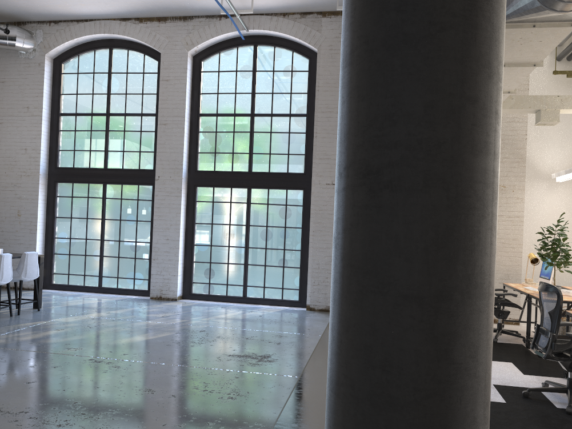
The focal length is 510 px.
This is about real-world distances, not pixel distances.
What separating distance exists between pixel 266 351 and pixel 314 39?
5857 millimetres

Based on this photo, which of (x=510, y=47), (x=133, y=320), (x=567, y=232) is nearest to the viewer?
(x=510, y=47)

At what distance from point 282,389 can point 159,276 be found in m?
5.59

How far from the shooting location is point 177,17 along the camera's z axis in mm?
9750

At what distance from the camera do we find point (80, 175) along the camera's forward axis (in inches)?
406

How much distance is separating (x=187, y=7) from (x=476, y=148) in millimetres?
8936

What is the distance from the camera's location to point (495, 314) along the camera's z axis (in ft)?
23.6

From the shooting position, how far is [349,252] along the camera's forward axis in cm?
157

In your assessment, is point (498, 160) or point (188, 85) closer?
point (498, 160)

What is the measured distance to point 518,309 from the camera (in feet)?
27.9

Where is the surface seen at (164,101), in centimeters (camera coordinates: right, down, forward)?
(-233, -215, 975)

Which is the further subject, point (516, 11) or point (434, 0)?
point (516, 11)

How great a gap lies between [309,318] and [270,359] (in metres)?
2.72

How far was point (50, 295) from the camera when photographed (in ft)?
31.4

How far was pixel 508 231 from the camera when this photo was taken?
8.56 metres

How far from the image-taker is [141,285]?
33.0 ft

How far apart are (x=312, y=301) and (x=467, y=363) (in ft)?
25.4

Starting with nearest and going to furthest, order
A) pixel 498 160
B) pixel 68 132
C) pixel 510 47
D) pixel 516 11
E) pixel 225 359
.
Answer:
1. pixel 498 160
2. pixel 516 11
3. pixel 510 47
4. pixel 225 359
5. pixel 68 132

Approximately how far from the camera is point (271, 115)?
31.7ft

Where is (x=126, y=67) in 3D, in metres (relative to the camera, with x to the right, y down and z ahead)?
(-3.22, -2.97, 10.26)

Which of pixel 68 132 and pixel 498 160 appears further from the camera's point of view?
pixel 68 132

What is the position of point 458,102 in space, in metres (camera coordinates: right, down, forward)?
(0.49, -0.32, 1.45)

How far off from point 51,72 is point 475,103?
35.3 feet
